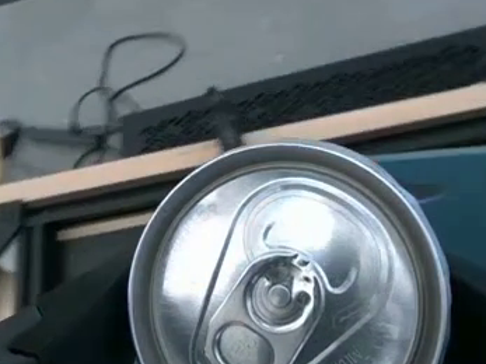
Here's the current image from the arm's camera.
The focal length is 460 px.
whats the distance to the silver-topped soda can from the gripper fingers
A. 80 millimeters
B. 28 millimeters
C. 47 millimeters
B
